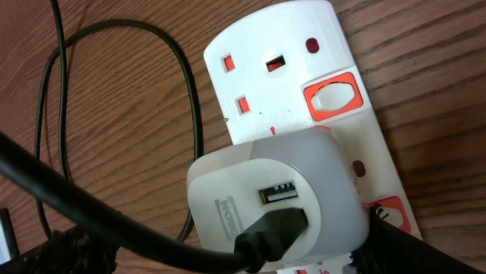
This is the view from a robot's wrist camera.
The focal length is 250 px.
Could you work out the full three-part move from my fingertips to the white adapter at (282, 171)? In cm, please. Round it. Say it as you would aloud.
one centimetre right, three centimetres up, zero centimetres back
